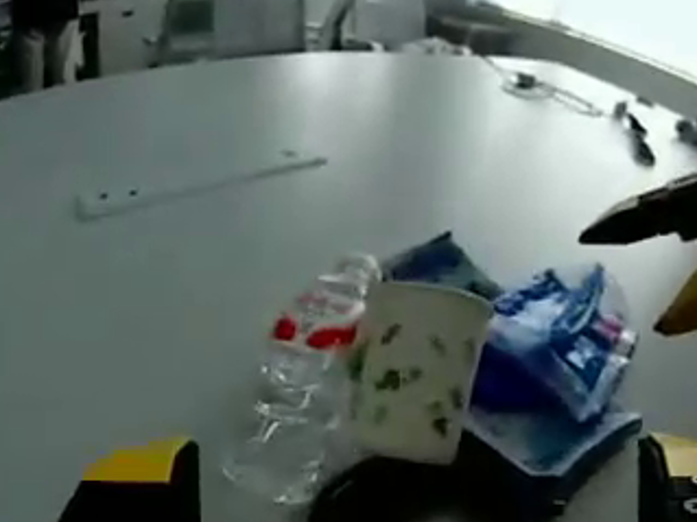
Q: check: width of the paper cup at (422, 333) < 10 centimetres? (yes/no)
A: yes
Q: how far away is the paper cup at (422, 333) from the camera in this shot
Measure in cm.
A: I'd estimate 21 centimetres.
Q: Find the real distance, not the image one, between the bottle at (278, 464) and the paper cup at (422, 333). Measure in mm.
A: That's roughly 107 millimetres.
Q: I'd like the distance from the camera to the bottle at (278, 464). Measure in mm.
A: I'd say 220 millimetres.
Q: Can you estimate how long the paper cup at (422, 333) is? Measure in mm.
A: close to 80 millimetres
